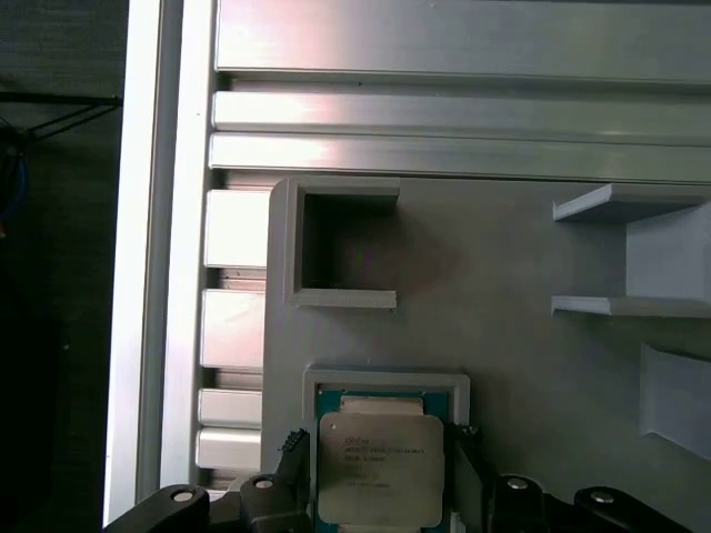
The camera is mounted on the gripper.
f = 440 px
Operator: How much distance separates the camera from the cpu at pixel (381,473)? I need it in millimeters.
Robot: 148 mm
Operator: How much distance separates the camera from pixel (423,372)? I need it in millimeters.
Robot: 166 mm
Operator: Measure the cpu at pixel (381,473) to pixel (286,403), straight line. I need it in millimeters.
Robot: 44 mm
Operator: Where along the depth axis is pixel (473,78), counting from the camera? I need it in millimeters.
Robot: 174 mm
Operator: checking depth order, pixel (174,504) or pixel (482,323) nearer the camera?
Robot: pixel (174,504)
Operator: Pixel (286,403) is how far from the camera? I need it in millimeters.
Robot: 167 mm
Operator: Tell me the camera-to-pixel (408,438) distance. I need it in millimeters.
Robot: 148 mm
